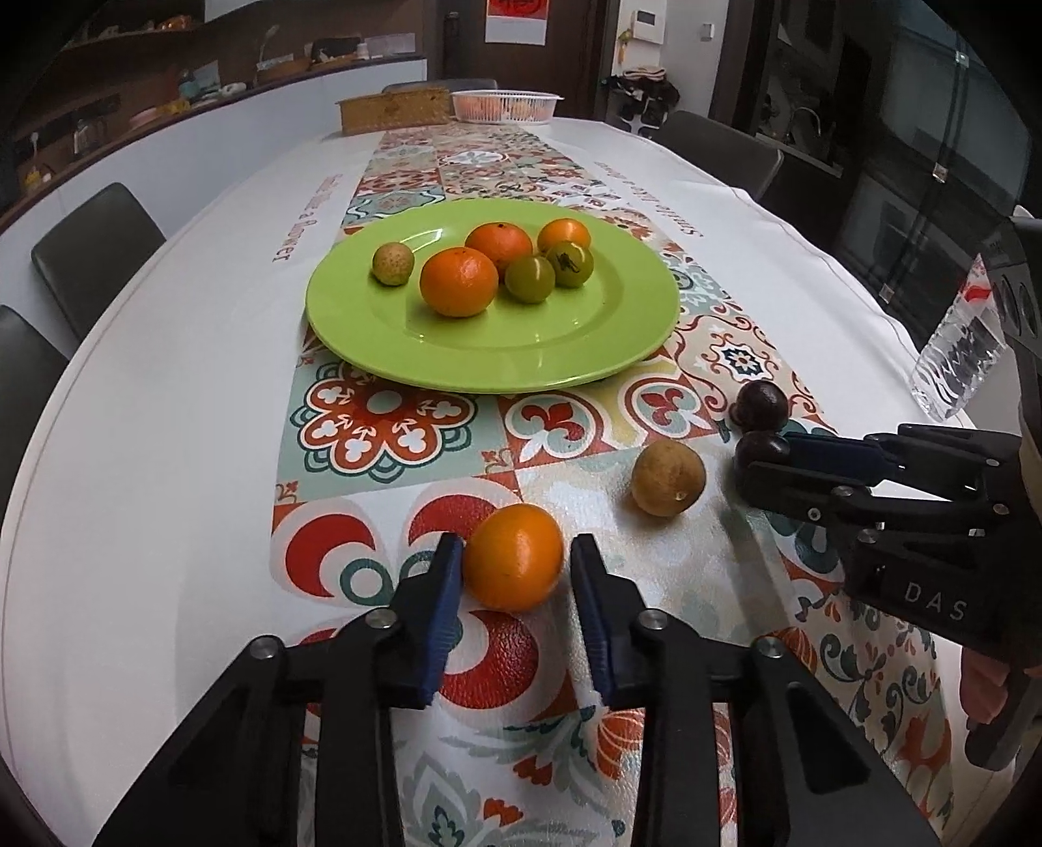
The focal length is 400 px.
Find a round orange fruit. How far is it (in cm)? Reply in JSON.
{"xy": [515, 551], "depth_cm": 11.0}
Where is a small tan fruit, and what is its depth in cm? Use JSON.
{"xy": [667, 483], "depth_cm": 13.1}
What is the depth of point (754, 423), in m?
0.167
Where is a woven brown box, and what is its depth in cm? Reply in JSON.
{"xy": [421, 107], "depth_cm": 65.0}
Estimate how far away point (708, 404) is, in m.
0.185
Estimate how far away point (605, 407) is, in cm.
17.9
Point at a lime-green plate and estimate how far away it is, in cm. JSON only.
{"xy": [584, 333], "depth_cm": 19.5}
